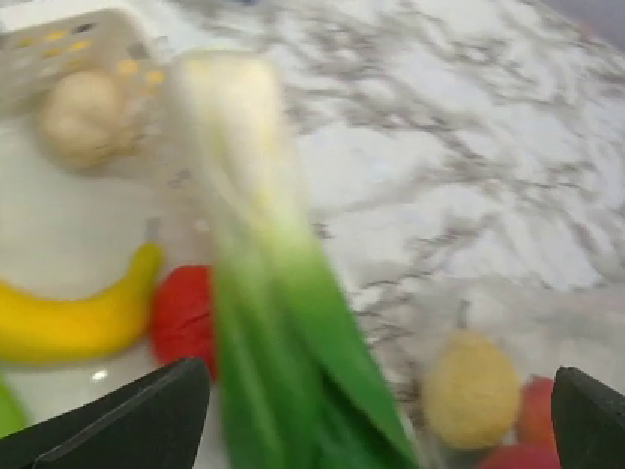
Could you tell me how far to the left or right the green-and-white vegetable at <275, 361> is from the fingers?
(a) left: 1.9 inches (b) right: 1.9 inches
(a)
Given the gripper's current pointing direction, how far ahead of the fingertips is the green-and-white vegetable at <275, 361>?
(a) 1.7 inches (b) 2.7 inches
(b)
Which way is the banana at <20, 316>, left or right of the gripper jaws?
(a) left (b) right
(a)
